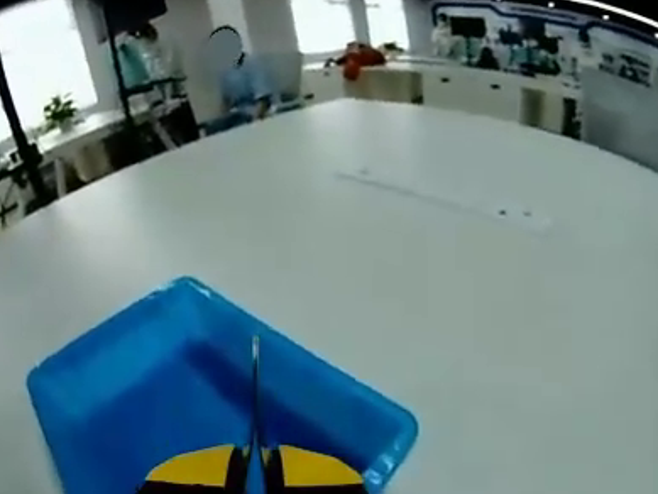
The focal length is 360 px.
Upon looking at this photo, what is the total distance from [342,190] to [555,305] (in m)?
0.286

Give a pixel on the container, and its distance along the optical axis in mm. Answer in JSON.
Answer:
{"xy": [164, 389], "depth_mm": 191}

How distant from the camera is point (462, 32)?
428.3 cm

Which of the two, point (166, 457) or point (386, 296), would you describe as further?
point (386, 296)

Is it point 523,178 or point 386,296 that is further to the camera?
point 523,178

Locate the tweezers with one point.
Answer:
(256,408)

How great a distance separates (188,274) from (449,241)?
0.813ft

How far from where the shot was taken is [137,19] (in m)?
1.267

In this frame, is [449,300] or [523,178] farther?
[523,178]

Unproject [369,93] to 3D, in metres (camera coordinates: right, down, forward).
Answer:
(0.384, -1.267, 2.796)

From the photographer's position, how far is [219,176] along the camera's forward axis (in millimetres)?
532

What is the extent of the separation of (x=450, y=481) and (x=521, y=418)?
60 millimetres

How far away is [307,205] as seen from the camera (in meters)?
0.414

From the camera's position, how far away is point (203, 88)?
7.656ft

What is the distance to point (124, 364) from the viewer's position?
18.3cm

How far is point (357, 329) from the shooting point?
242 millimetres

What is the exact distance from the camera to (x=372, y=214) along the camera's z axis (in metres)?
0.388

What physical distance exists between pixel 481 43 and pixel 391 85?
9.201ft

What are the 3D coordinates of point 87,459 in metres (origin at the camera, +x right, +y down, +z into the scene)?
(-0.122, 0.112, 0.131)
